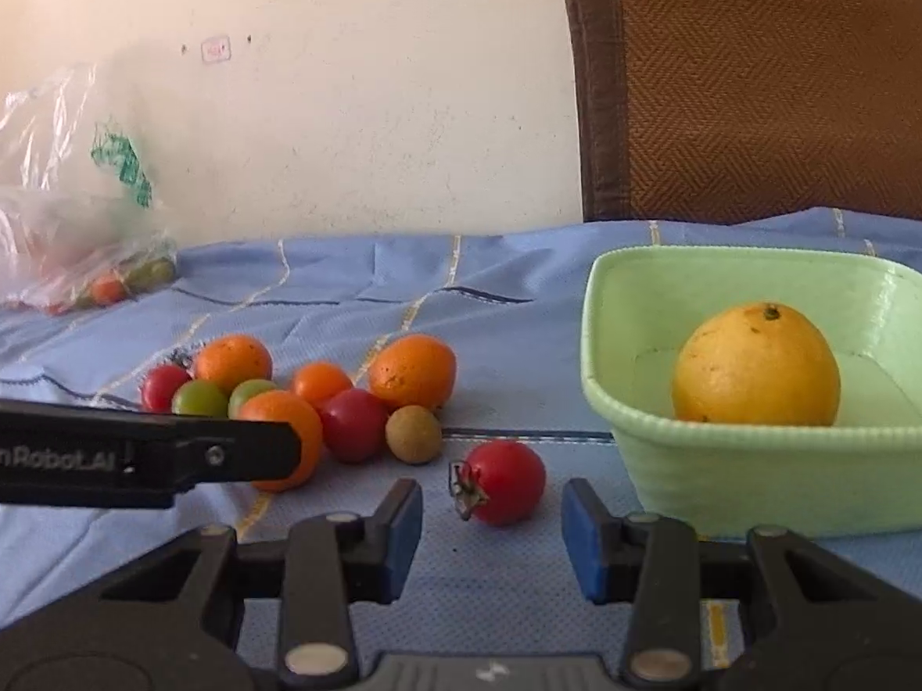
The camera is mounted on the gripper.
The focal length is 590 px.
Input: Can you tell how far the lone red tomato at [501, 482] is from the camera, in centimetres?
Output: 17.8 cm
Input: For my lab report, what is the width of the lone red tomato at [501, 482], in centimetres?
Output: 3.0 cm
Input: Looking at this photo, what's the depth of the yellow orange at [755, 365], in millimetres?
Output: 172 mm
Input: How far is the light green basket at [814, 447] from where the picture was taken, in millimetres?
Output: 128 mm
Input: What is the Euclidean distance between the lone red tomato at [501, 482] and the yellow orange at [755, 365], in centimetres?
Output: 8.9 cm
